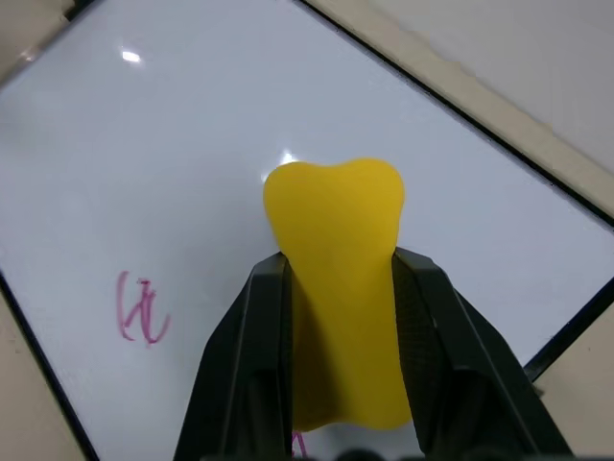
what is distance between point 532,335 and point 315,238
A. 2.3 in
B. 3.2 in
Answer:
B. 3.2 in
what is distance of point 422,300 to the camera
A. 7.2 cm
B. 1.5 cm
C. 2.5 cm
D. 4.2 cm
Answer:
A. 7.2 cm
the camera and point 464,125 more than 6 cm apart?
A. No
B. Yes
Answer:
B. Yes
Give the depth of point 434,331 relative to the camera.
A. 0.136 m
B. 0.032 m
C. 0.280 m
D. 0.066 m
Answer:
D. 0.066 m
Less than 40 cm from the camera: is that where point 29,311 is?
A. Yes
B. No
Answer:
A. Yes
